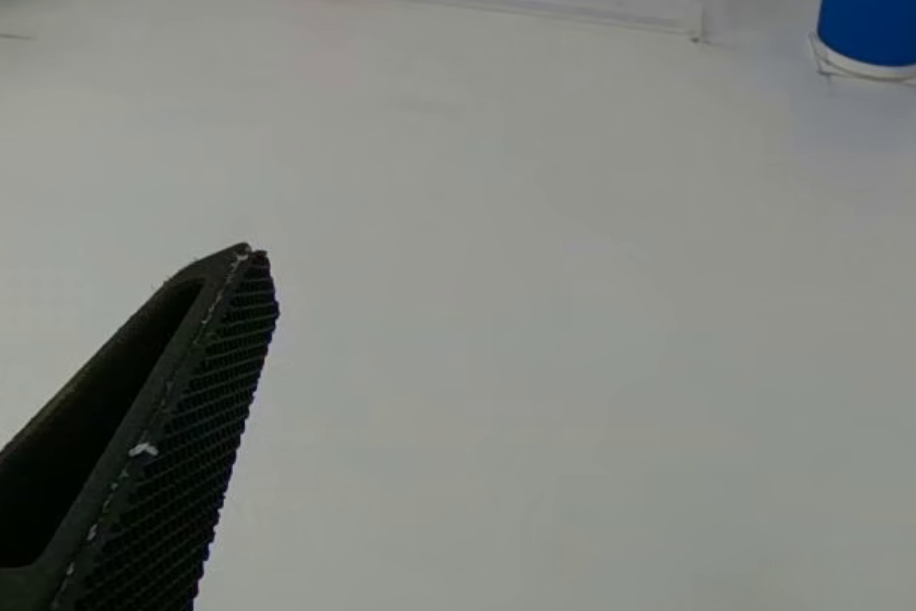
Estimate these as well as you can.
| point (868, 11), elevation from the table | 35 mm |
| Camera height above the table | 210 mm |
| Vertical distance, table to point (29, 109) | 0 mm |
